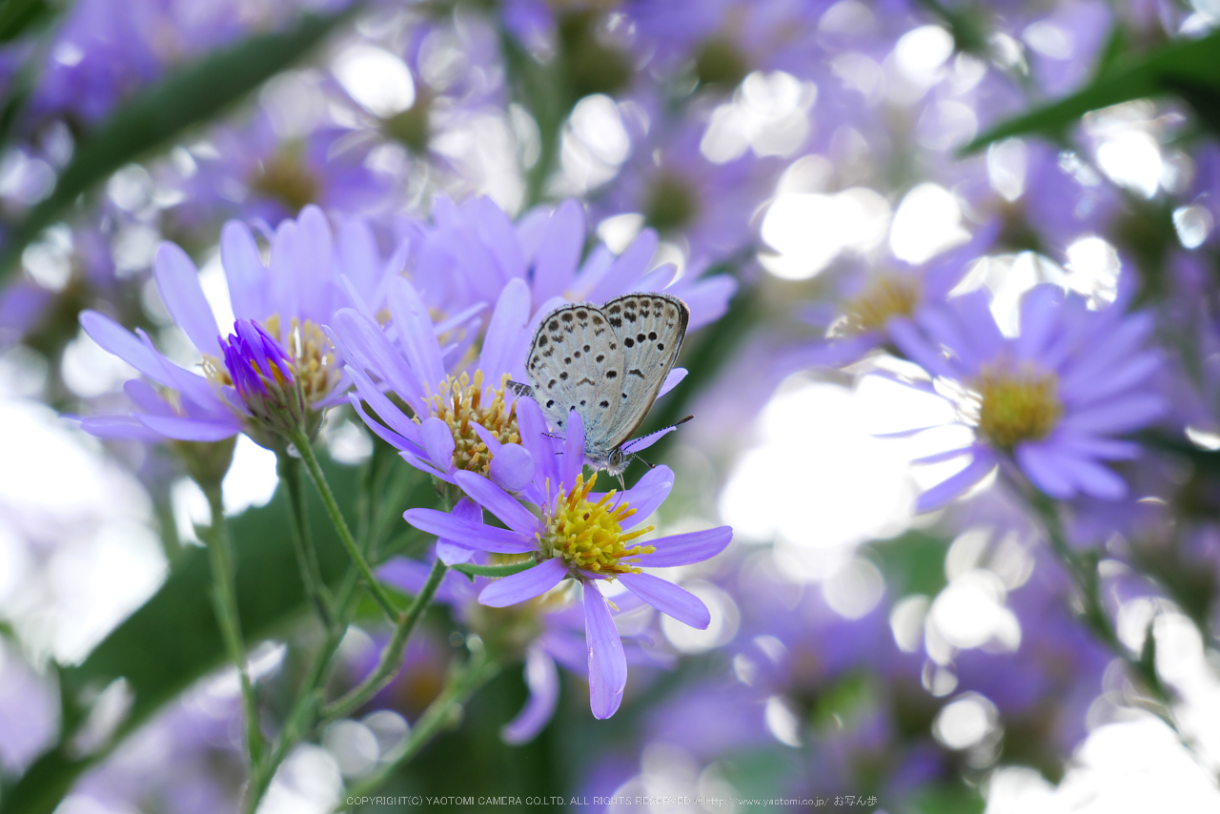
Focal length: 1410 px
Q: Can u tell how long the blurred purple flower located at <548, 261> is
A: 2.9 centimeters.
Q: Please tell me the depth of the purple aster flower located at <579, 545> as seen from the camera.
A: 11.6 centimeters.
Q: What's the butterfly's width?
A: 1.4 centimeters.
